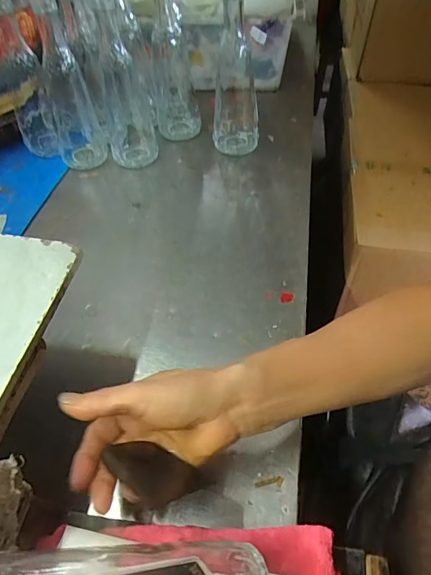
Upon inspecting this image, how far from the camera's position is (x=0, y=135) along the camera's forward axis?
60.6cm

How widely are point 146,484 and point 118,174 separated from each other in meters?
0.434

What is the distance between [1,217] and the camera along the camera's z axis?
54.5 centimetres

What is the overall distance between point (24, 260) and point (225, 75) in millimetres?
534

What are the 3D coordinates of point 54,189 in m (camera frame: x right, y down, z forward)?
(-0.226, -0.139, 0.578)

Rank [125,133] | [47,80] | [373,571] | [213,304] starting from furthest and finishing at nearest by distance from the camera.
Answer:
[125,133] → [47,80] → [213,304] → [373,571]

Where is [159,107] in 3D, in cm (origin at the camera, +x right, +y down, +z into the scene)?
(-8.7, -28.1, 63.2)

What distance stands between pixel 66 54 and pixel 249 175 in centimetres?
27.7

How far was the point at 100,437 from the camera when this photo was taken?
30.4cm

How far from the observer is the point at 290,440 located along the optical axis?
1.150 feet

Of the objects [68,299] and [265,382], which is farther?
[68,299]

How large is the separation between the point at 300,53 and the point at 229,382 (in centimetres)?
64.2

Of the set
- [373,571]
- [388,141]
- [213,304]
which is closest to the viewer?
[373,571]

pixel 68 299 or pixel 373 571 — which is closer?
pixel 373 571

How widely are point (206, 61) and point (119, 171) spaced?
10.15 inches

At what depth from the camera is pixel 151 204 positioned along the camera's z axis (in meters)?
0.554

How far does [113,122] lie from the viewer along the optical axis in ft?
1.880

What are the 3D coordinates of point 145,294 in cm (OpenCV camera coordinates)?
(-7.9, 0.8, 45.9)

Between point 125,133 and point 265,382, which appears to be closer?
point 265,382

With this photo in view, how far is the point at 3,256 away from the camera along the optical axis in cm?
33.8

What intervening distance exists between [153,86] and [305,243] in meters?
0.343

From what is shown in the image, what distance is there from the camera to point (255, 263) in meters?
0.488

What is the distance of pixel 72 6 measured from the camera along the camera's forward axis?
1.629 feet
